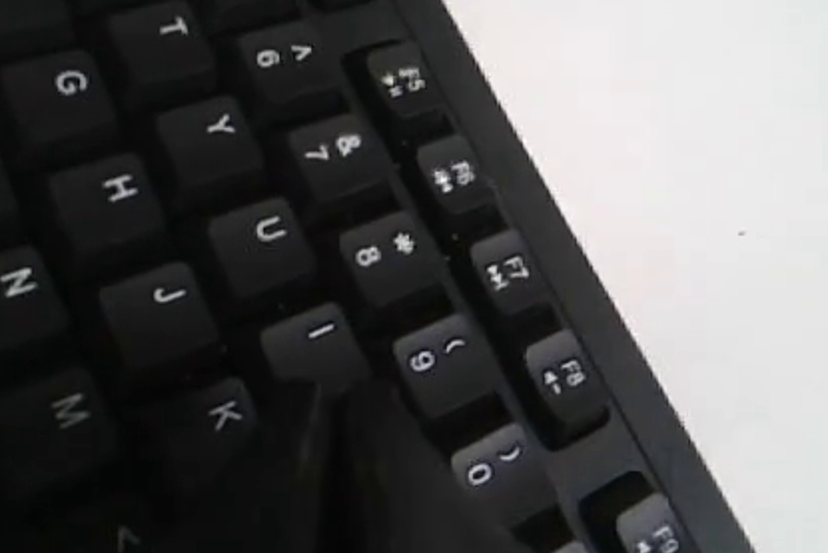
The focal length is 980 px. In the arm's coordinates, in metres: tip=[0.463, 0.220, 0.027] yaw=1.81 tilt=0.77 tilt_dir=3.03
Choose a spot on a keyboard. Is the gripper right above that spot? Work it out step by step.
Keyboard: pixel (98, 132)
Spot straight below the gripper: (282, 515)
Offset right in the picture ≈ -0.031 m
Offset up in the picture ≈ 0.055 m
Picture right, in the arm's axes = (cos(yaw), sin(yaw)) = (cos(1.81), sin(1.81)) = (-0.237, 0.972)
Picture up, in the arm's axes = (-sin(yaw), cos(yaw)) = (-0.972, -0.237)
Move = offset right × picture right + offset up × picture up = -0.031 × (-0.237, 0.972) + 0.055 × (-0.972, -0.237) = (-0.046, -0.043) m
Target = tip + move = (0.463, 0.220) + (-0.046, -0.043) = (0.417, 0.177) m
Distance to move = √((-0.046)² + (-0.043)²) = 0.063 m
Lined up (within 0.02 m)? 0.063 ≥ 0.02, so no
